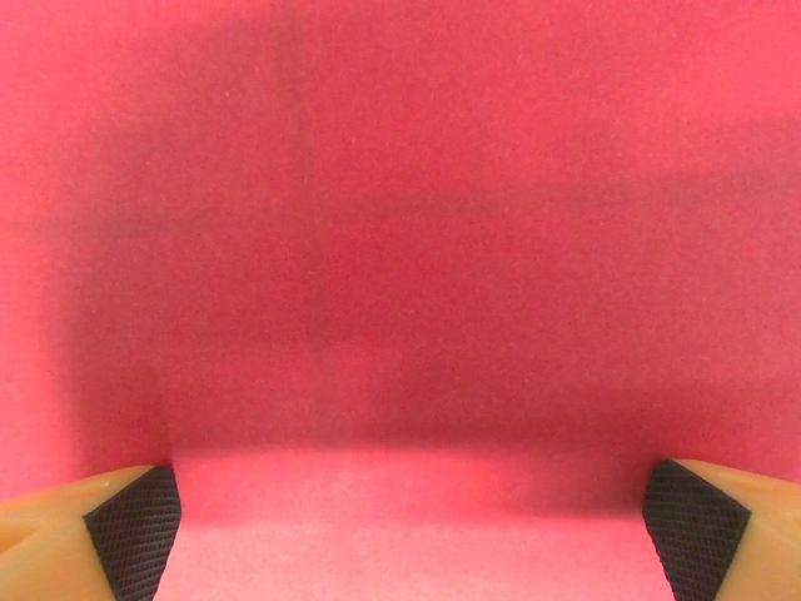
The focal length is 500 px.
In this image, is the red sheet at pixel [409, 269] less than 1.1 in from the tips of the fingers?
No.
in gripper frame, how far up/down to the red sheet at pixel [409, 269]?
Up: 1.6 in.
